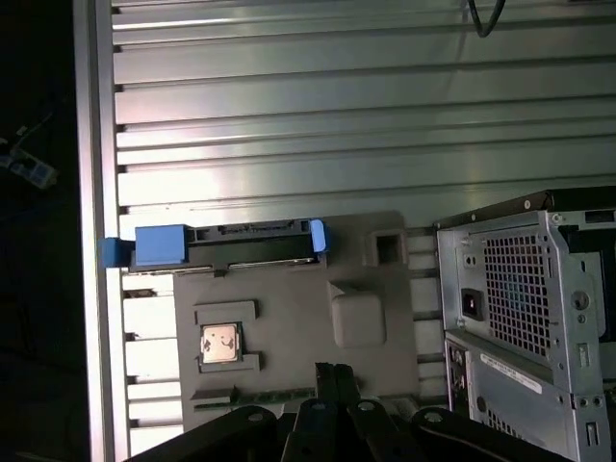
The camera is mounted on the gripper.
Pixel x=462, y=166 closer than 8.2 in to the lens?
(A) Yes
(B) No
B
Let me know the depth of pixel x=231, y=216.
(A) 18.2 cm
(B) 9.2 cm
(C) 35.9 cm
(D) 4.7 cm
C
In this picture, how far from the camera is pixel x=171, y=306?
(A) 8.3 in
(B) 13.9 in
B
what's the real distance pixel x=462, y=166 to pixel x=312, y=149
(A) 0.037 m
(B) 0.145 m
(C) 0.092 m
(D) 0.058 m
B
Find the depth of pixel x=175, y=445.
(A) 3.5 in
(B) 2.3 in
A
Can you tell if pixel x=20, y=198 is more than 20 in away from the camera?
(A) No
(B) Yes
B
